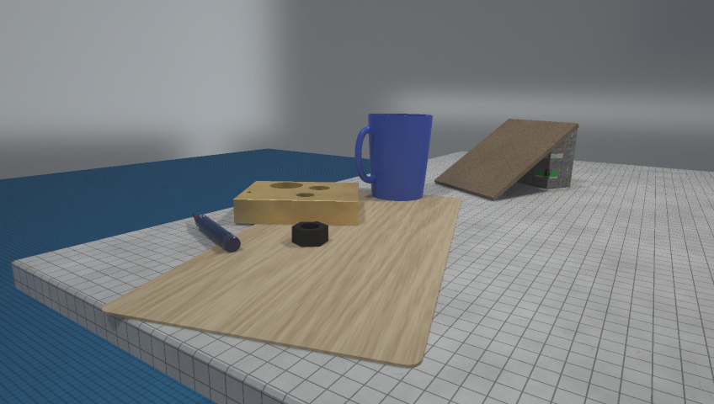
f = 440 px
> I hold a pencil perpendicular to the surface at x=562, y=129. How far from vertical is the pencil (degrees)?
Around 34°.
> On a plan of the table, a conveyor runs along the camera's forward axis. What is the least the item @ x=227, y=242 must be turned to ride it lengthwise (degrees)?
Around 36°.
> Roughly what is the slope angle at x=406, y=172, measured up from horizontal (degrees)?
Around 85°.
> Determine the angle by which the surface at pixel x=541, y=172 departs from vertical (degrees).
Around 0°.
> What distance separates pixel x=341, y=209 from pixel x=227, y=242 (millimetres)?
Around 144 millimetres.
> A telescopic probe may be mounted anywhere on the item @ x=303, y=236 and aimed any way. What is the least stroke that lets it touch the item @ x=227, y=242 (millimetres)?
Around 52 millimetres.
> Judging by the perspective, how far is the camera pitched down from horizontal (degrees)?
Around 13°.
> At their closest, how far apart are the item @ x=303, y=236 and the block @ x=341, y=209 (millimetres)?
Around 45 millimetres.
